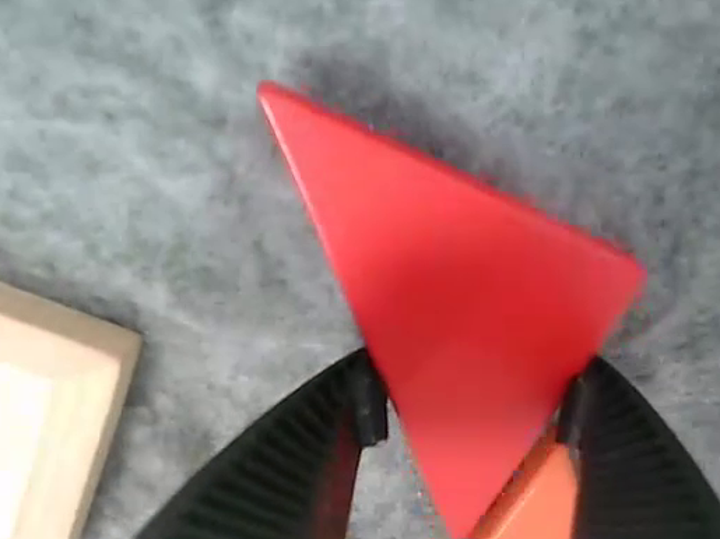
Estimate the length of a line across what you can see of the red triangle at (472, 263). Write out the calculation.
Actual size ~ 3.9 cm
Edge pixels: (353, 315), (565, 223)
Apparent size = sqrt((565 - 353)**2 + (315 - 223)**2) = 231 px
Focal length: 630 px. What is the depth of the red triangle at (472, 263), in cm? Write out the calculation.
Depth = focal length * actual size / apparent size = 630 * 3.9 / 231 = 10.6 cm
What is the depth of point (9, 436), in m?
0.121
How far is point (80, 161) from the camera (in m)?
0.105
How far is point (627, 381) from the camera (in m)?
0.110
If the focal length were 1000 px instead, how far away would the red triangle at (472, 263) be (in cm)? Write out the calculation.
Depth = focal length * actual size / apparent size = 1000 * 3.9 / 231 = 16.9 cm
